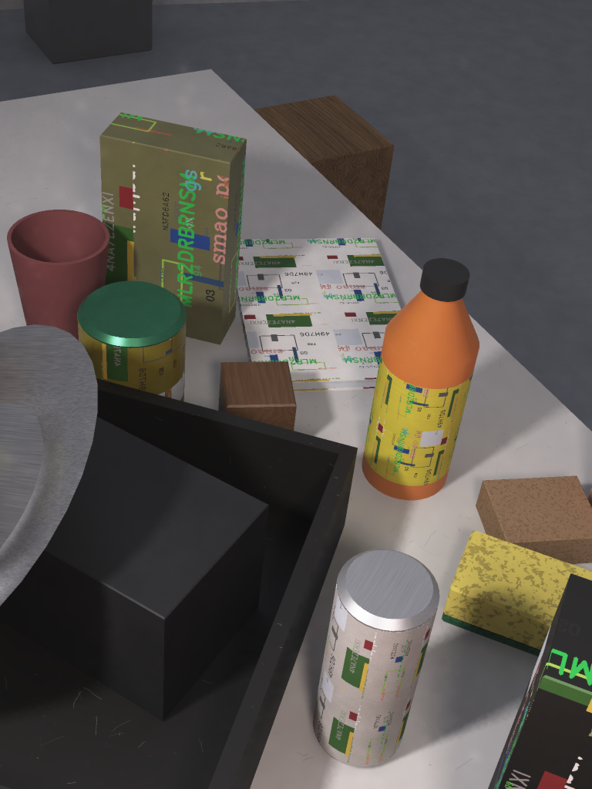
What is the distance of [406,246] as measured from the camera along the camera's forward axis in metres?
2.337

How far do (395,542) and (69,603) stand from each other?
0.243 meters

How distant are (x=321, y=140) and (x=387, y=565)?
1.595 meters

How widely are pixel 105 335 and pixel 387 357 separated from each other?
7.41 inches

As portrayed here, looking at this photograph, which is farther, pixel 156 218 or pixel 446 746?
pixel 156 218

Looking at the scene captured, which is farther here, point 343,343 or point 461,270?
point 343,343

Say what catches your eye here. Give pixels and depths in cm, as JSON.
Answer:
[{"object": "sponge", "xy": [507, 592], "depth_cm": 69.6}, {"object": "can", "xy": [373, 655], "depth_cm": 56.1}]

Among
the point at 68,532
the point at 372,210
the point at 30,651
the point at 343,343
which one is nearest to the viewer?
the point at 68,532

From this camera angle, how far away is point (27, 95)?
106.34 inches

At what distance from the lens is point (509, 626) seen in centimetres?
69.5

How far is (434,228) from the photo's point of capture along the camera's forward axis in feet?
7.875

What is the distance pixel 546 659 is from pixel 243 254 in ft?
2.025

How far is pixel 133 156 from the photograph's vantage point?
0.821 meters

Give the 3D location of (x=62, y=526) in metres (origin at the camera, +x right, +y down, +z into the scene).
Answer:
(-0.131, 0.074, 0.619)

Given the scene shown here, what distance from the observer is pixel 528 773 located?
47.7cm

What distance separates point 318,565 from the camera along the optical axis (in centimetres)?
67.2

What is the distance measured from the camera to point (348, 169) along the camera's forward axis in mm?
2064

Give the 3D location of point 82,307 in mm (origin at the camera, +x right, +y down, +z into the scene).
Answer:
(-146, -59, 756)
